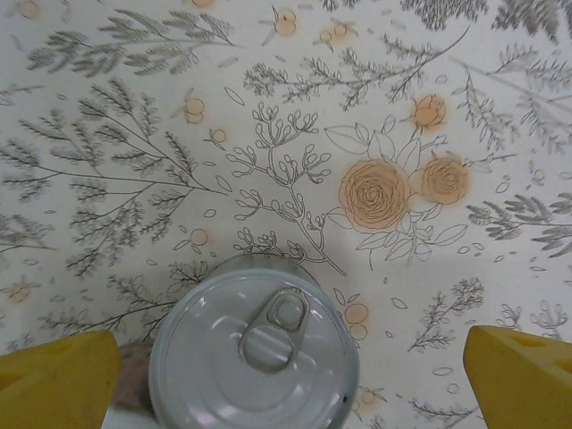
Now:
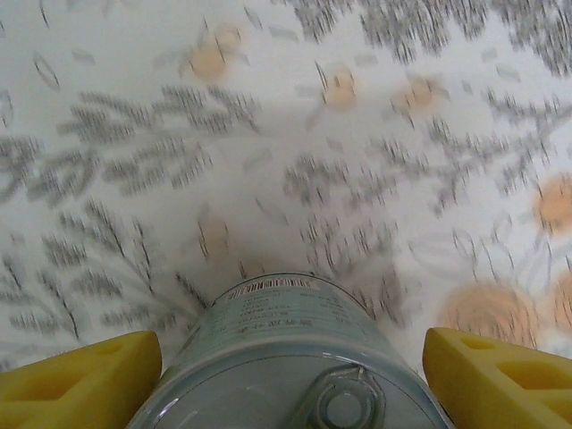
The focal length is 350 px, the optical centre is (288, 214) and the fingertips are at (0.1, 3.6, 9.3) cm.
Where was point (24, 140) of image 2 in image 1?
[75, 32]
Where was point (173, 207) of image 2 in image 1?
[170, 87]
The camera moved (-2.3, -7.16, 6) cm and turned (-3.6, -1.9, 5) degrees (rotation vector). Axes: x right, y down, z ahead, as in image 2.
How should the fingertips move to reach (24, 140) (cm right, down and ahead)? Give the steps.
Match in image 1: (75, 32)
Lens distortion: small
Without the rotation = (75, 32) rotated by (3.6, 1.9, -5) degrees = (68, 27)
Parallax in y = 27 - 140 = -113 px
Pixels from centre = 27 - 214 = -187 px
Depth = (focal length · move down - pixels from centre · move ahead) / parallax = (350 · (-7.16) - (-187) · 6) / (-113) = (-2506 - (-1122)) / (-113) = -1384 / (-113) = 12.2 cm
Right of the camera = (x - centre x) · depth / focal length = (24 - 288) · 12.2 / 350 = -9.2 cm
Down from the camera = (y - centre y) · depth / focal length = (140 - 214) · 12.2 / 350 = -2.6 cm
From the fingertips = (right, down, depth) - fingertips = (-9.2, -2.6, 12.2) - (0.1, 3.6, 9.3) = (-9.3, -6.2, 2.9) cm
Would the fingertips close on that exact spot? no
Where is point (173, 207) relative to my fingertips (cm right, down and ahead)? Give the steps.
Match in image 1: (170, 87)
Lens distortion: small
Without the rotation = (170, 87) rotated by (3.6, 1.9, -5) degrees = (168, 74)
Parallax in y = 74 - 207 = -133 px
Pixels from centre = 74 - 214 = -140 px
Depth = (focal length · move down - pixels from centre · move ahead) / parallax = (350 · (-7.16) - (-140) · 6) / (-133) = (-2506 - (-840)) / (-133) = -1666 / (-133) = 12.5 cm
Right of the camera = (x - centre x) · depth / focal length = (173 - 288) · 12.5 / 350 = -4.1 cm
Down from the camera = (y - centre y) · depth / focal length = (207 - 214) · 12.5 / 350 = -0.2 cm
From the fingertips = (right, down, depth) - fingertips = (-4.1, -0.2, 12.5) - (0.1, 3.6, 9.3) = (-4.2, -3.8, 3.2) cm
Would the fingertips close on that exact spot? no
